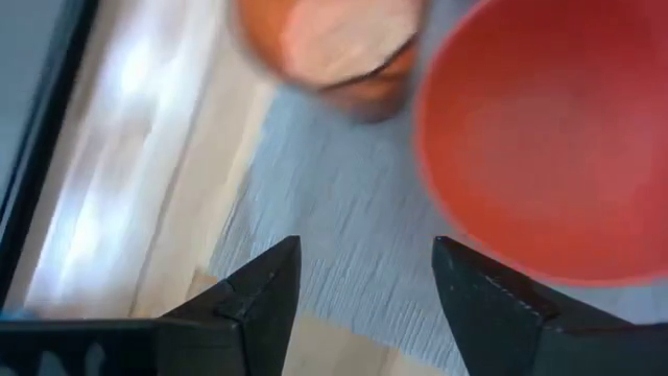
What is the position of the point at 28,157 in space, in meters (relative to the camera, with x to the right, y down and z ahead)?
(-0.281, -0.031, 0.305)

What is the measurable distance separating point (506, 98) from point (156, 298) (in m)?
0.31

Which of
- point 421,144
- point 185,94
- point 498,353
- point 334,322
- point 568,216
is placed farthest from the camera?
point 185,94

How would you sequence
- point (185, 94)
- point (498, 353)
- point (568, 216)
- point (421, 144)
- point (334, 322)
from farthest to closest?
point (185, 94), point (334, 322), point (568, 216), point (421, 144), point (498, 353)

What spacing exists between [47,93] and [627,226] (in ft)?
1.49

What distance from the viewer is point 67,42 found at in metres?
0.30

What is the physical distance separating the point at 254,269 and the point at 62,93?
349 mm

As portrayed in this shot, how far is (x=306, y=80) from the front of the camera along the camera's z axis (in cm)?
17.4

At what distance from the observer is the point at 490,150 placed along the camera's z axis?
0.698 feet

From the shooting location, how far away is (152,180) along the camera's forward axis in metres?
0.29

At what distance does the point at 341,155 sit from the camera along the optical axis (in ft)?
0.82

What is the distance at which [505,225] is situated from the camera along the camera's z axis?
7.65 inches

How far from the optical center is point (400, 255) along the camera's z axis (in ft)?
0.78

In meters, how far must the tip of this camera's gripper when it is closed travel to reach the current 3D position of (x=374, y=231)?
0.13

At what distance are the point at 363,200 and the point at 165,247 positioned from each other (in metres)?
0.17

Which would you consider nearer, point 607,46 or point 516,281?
point 516,281

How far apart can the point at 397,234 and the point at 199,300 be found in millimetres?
186

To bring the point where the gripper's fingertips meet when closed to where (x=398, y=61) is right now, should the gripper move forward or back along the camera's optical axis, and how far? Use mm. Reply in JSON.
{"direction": "forward", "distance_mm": 60}

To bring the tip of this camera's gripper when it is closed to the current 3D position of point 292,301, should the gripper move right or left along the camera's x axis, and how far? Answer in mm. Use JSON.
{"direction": "left", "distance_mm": 22}

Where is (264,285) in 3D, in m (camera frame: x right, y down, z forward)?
(-0.015, 0.020, 0.071)

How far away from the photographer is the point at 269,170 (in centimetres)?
26.1

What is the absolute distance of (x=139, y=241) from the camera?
0.29 meters

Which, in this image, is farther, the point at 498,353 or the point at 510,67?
the point at 510,67

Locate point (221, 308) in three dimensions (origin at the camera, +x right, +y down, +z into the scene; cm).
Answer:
(-2.1, 2.1, 6.1)

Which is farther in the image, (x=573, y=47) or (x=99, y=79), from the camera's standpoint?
(x=99, y=79)

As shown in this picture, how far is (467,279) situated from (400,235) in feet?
0.51

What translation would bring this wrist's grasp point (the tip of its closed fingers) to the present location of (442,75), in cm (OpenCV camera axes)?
(4.4, -7.8, 6.4)
